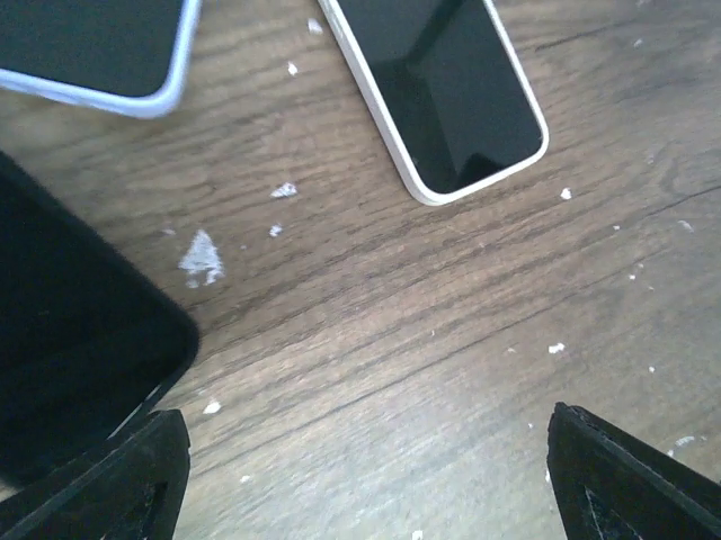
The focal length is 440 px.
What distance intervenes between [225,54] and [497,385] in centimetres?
18.7

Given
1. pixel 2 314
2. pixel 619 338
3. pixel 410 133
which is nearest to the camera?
pixel 2 314

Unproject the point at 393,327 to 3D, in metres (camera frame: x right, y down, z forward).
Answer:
(0.012, 0.023, 0.192)

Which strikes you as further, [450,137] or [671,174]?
[671,174]

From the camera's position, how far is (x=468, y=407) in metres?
0.199

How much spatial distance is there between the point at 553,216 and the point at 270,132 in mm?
142

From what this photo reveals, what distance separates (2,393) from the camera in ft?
0.464

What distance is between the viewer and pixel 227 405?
0.170 m

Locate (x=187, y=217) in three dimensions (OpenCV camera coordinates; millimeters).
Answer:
(-69, -22, 172)

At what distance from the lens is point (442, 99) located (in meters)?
0.193

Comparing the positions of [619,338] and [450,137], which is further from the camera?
[619,338]

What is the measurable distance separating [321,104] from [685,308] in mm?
221

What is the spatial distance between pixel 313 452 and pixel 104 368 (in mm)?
84

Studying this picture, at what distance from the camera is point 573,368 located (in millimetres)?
217

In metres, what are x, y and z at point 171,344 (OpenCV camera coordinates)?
(-0.069, 0.025, 0.157)

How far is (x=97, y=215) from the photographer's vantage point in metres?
0.163

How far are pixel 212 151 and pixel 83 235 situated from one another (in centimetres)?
5.7

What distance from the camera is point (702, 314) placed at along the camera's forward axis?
9.57 inches

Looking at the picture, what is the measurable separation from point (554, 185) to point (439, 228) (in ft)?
0.227

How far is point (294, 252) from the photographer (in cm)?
18.2

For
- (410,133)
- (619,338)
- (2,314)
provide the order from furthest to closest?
(619,338) > (410,133) > (2,314)

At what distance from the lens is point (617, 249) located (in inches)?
9.05

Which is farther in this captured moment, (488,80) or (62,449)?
(488,80)
